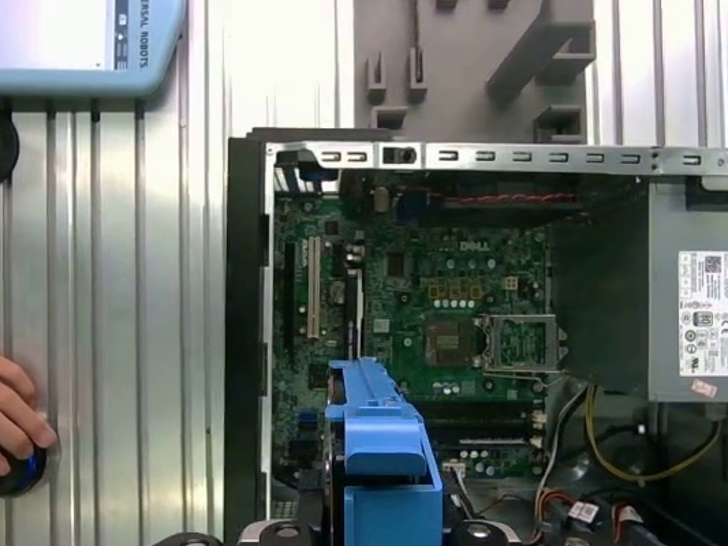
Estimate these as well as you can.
### the depth at the small black knob at (3, 481) (mm)? No need to be exact. Tell me briefly.
About 411 mm.

### Estimate how far from the lens the spot at pixel (395, 485) is. (in mm) No need to be exact. Tell me briefly.
I'd estimate 124 mm.

### Work out how far the spot at pixel (14, 275) is from the camera's viewpoint. (in mm) No need to be exact. Tell me briefly.
Maybe 470 mm.

### does the camera sit more than 800 mm from the spot at pixel (197, 220)
No

### Distance of the spot at pixel (145, 332) from the lens (mm)? No need to be exact. Tell me briefly.
478 mm or so.

### What's the z-distance of the spot at pixel (376, 255) from the camera (mm)? No need to be exact. Tell me briefly.
Approximately 471 mm.

### In this photo, does the spot at pixel (369, 318) lie less than 830 mm from the point the shot was taken from?
Yes

### how far away is the spot at pixel (409, 373) from the camera in this shot
(in mm) No need to be exact. Tell me briefly.
It's 468 mm away.

